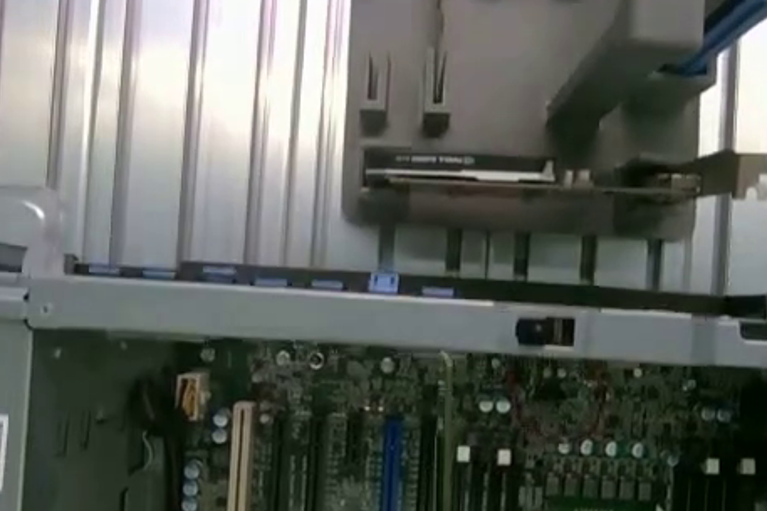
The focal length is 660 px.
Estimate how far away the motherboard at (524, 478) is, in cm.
35.9
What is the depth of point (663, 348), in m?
0.22
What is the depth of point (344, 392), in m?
0.37
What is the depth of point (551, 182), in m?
0.31
